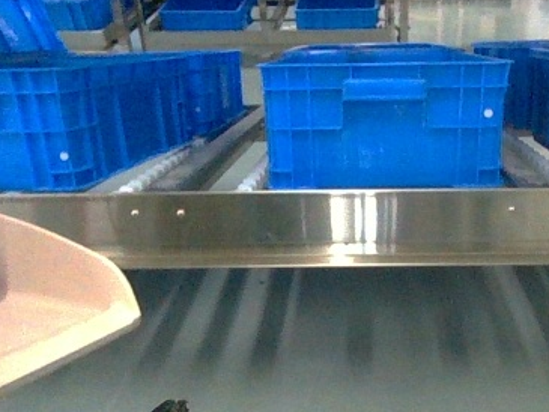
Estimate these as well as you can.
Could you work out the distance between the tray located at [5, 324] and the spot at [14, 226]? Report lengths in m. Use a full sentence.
The 3D distance between the tray located at [5, 324] and the spot at [14, 226] comes to 0.055 m.
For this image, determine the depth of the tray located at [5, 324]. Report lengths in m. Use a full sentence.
The distance between the lens and the tray located at [5, 324] is 0.325 m.
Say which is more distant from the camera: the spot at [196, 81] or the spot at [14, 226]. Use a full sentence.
In this photo, of the spot at [196, 81] and the spot at [14, 226], the more distant one is the spot at [196, 81].
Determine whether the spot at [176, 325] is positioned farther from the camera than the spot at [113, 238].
Yes
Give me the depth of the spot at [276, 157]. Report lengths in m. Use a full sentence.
In camera coordinates, the spot at [276, 157] has a depth of 0.769 m.
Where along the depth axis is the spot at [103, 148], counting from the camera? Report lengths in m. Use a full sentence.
The distance from the camera to the spot at [103, 148] comes out to 0.910 m.
